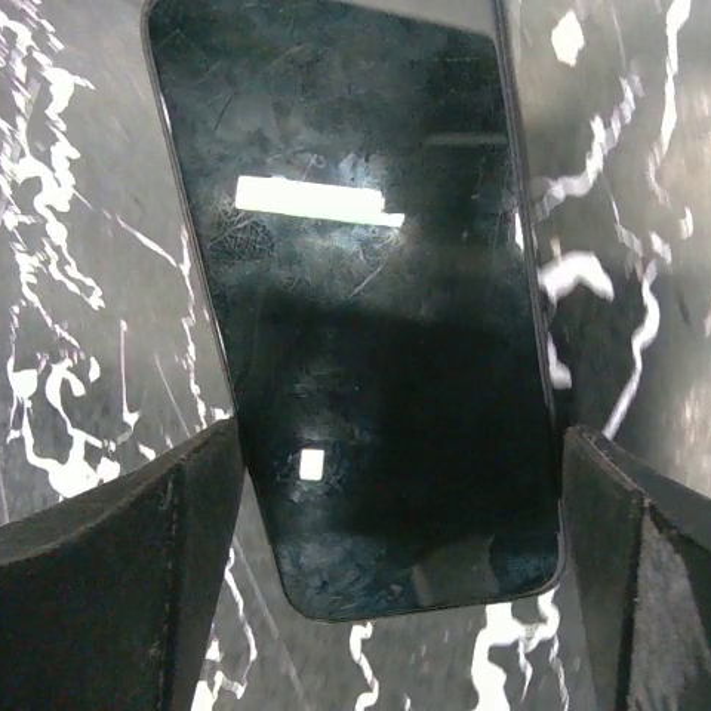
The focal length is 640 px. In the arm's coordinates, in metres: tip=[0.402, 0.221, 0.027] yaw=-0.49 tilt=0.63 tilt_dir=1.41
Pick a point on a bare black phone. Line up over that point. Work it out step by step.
Bare black phone: at (336, 107)
Spot straight below the gripper: (402, 438)
Gap right in the image ≈ -0.006 m
Gap up in the image ≈ 0.071 m
Image right, in the arm's axes = (cos(yaw), sin(yaw)) = (cos(-0.49), sin(-0.49)) = (0.882, -0.471)
Image up, in the arm's axes = (-sin(yaw), cos(yaw)) = (0.471, 0.882)
Move = gap right * image right + gap up * image up = -0.006 * (0.882, -0.471) + 0.071 * (0.471, 0.882) = (0.028, 0.065) m
Target = tip + move = (0.402, 0.221) + (0.028, 0.065) = (0.430, 0.286) m
Length of the move = sqrt(0.028^2 + 0.065^2) = 0.071 m
Lined up before moving (within 0.02 m)? 0.071 >= 0.02, so no
